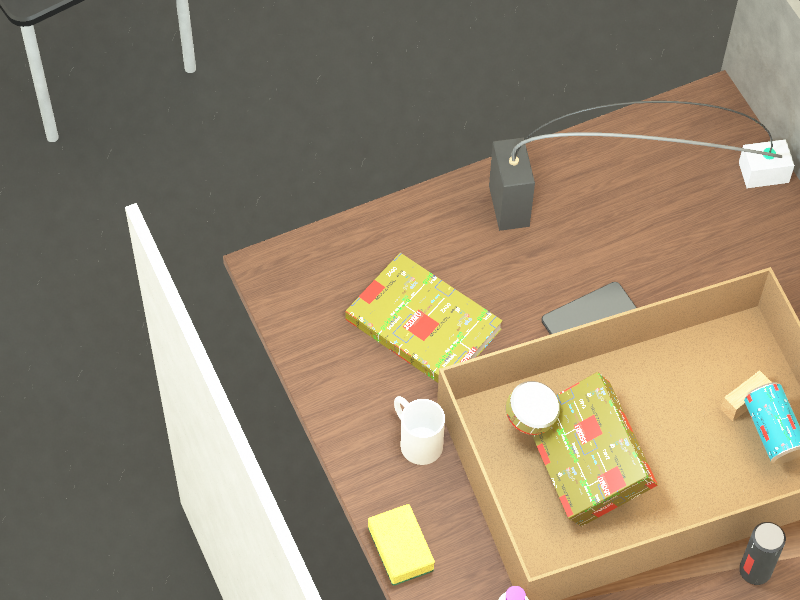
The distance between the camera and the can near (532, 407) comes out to 10.6 ft.
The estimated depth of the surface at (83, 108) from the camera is 15.8 ft.
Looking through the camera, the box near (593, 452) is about 10.6 ft away.
